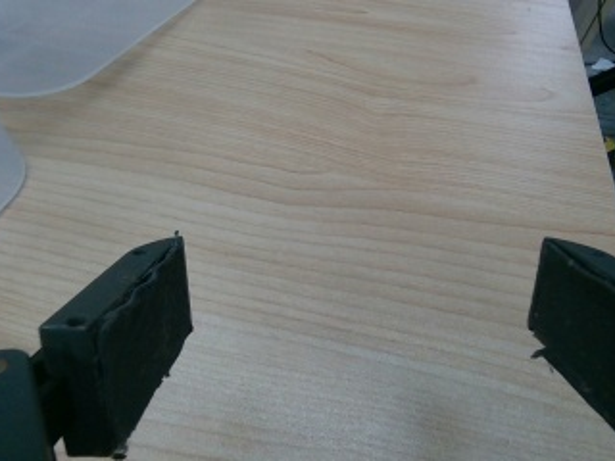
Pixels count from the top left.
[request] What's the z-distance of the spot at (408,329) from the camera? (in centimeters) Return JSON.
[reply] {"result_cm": 14.1}
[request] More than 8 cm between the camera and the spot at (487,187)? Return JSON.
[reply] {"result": true}
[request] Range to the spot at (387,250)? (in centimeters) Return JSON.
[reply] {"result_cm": 16.1}
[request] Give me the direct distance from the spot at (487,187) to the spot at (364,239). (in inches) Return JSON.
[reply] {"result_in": 2.5}
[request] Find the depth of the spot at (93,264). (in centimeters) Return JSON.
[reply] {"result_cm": 15.7}
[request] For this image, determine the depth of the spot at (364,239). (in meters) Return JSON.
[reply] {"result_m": 0.164}
